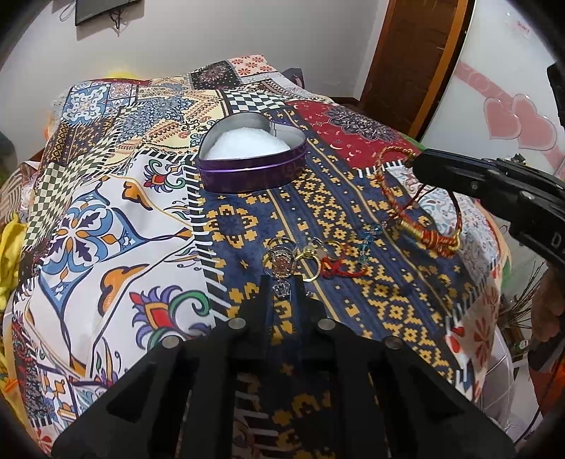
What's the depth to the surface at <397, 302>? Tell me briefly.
Estimated at 0.118 metres.
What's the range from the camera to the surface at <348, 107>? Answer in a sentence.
The surface at <348, 107> sits about 1.814 metres away.
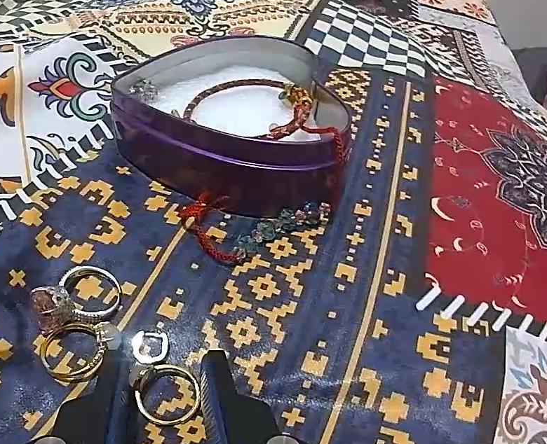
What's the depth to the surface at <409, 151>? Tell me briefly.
Estimated at 0.208 metres.
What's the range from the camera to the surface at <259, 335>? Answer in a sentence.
The surface at <259, 335> sits about 0.128 metres away.
